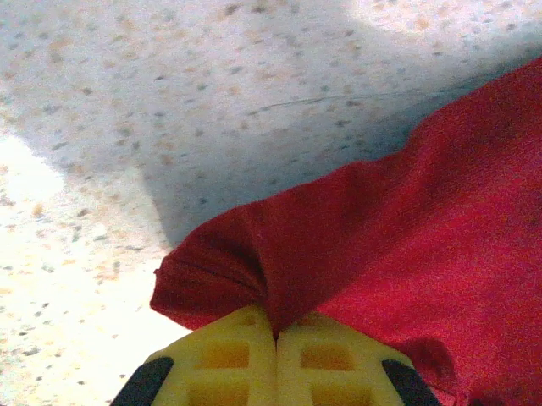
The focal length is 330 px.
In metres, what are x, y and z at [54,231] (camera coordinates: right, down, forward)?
(-0.069, 0.009, 0.105)

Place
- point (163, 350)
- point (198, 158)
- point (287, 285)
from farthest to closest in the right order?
point (198, 158), point (287, 285), point (163, 350)

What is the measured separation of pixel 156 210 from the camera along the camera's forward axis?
11.2 centimetres

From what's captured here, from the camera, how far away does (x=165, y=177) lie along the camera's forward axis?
4.32 inches

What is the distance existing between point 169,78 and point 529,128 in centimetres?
13.3

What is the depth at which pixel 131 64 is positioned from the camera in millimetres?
97

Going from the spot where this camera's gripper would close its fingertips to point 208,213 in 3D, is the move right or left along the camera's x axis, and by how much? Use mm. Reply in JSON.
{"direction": "left", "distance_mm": 23}

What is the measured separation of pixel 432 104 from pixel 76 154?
130mm

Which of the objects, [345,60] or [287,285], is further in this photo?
[345,60]

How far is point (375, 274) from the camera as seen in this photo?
0.12 m

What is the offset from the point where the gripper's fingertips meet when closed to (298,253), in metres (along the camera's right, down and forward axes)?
(0.007, -0.019, 0.004)

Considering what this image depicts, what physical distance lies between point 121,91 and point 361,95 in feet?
0.27

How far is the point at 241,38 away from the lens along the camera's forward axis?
10.4 centimetres

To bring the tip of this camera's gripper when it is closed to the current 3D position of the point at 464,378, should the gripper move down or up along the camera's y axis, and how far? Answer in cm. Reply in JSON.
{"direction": "down", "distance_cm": 5.8}

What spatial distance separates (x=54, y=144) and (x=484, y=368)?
22.0 cm

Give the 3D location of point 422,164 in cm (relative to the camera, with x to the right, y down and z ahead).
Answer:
(5.4, -1.4, 11.7)

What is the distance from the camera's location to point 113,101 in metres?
0.10

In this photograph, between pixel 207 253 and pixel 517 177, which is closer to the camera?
pixel 207 253

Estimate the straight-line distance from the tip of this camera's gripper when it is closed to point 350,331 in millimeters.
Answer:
26

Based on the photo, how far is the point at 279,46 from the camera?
0.354 ft

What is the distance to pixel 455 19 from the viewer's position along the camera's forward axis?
12.3 cm

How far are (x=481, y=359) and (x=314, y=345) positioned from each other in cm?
15.0

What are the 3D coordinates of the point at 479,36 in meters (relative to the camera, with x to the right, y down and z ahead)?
(0.082, -0.065, 0.128)

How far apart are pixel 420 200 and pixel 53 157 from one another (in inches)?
4.74

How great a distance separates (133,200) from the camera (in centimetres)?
10.9

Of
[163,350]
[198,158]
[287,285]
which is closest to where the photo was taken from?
[163,350]

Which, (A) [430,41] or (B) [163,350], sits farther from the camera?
(A) [430,41]
